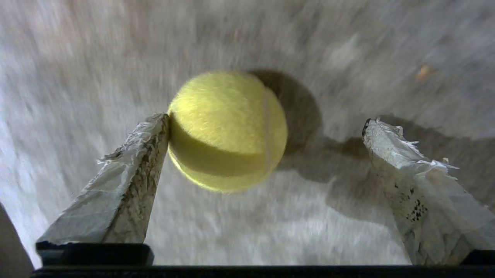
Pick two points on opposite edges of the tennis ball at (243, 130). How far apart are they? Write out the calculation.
Physical span ~ 5.9 cm
Opposite edges: (170, 132), (287, 130)
Span in pixels = sqrt((287 - 170)**2 + (132 - 130)**2) = 117 px
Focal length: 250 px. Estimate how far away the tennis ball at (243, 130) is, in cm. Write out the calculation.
Depth = focal length * physical span / span in pixels = 250 * 5.9 / 117 = 12.6 cm
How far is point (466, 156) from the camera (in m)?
0.12
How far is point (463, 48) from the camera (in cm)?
11.0
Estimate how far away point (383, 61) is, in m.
0.12
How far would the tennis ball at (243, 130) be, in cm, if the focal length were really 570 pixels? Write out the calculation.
Depth = focal length * physical span / span in pixels = 570 * 5.9 / 117 = 28.7 cm
